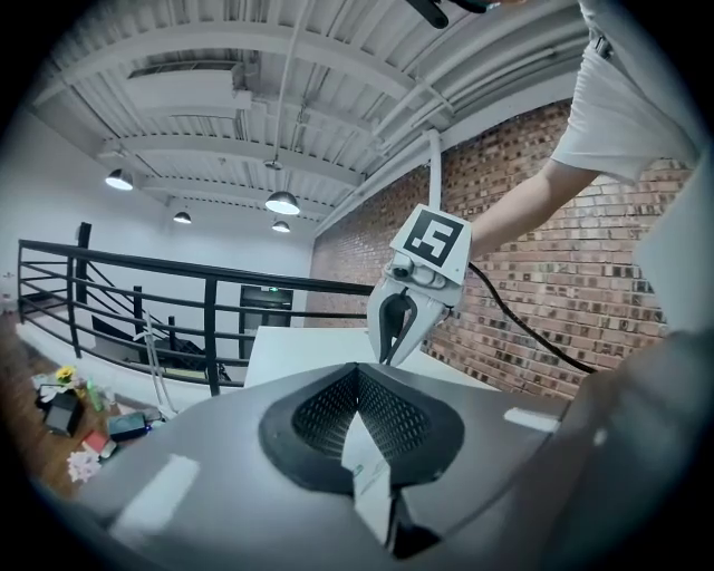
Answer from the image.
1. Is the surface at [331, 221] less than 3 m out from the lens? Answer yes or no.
No
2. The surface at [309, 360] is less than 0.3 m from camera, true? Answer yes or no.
No
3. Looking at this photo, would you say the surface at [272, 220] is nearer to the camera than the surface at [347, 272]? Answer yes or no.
No
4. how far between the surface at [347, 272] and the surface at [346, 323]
About 0.92 m.
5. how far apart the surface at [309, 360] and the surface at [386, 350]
That's roughly 0.33 m.
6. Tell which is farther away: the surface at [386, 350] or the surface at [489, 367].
Farther: the surface at [489, 367]
